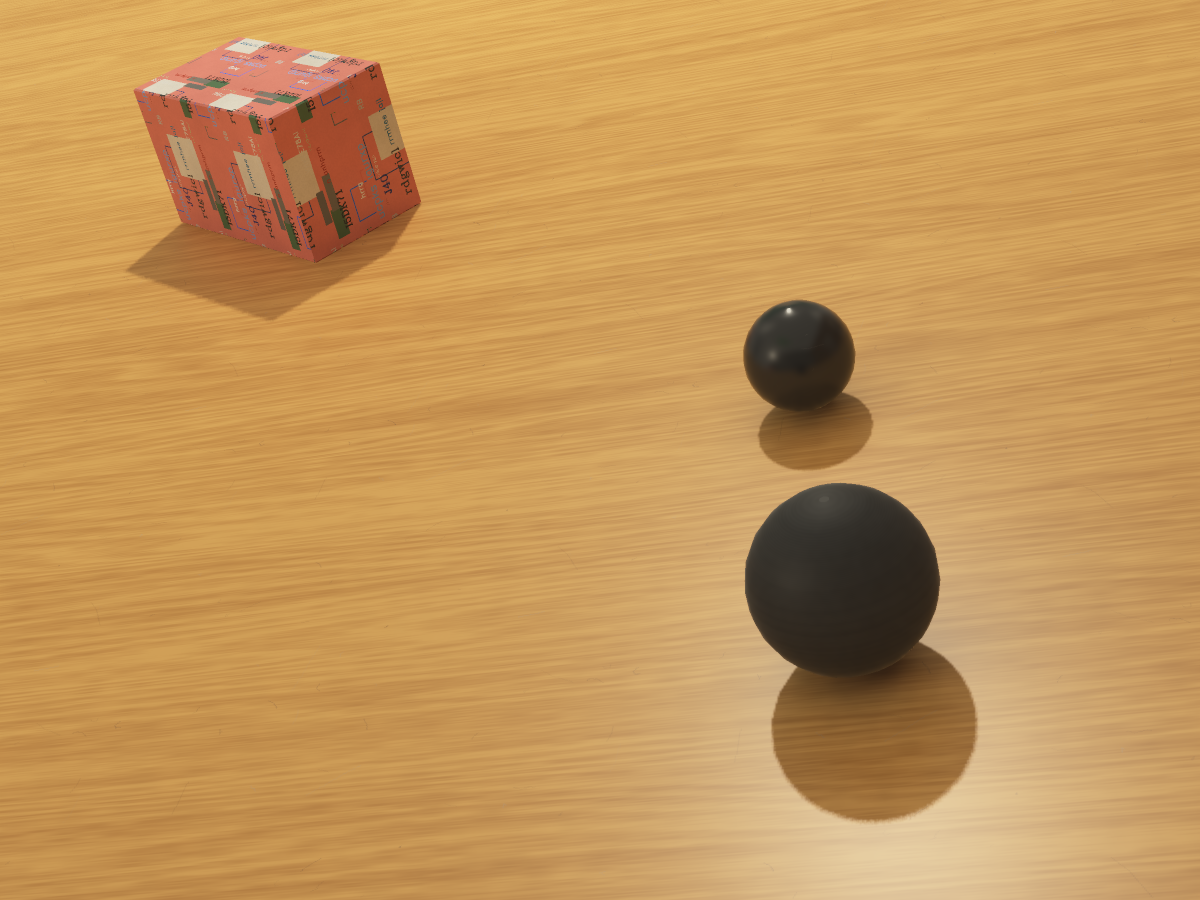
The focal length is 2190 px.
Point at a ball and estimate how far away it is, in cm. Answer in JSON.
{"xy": [842, 580], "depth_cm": 61.3}
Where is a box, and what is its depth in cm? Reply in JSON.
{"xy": [280, 146], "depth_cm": 97.6}
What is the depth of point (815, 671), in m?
0.633
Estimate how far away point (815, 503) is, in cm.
62.6
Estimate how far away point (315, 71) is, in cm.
100.9
